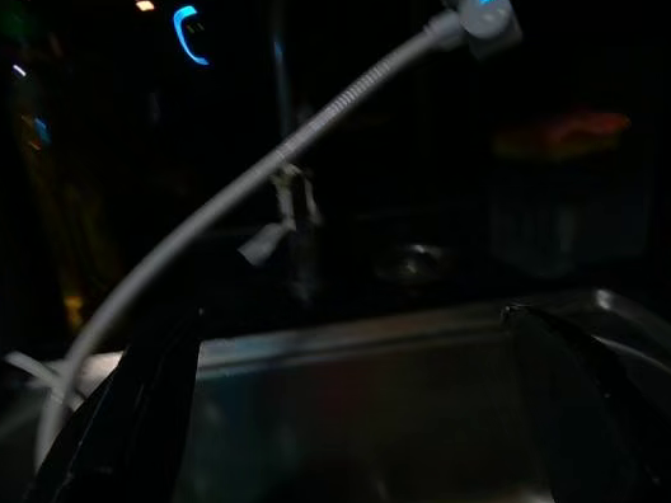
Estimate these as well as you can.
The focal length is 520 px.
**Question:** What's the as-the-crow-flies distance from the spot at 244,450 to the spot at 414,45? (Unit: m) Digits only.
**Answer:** 0.35

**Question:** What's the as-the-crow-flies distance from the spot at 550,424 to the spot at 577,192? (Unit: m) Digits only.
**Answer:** 0.40

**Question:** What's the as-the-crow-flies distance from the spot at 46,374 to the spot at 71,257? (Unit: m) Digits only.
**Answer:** 0.10

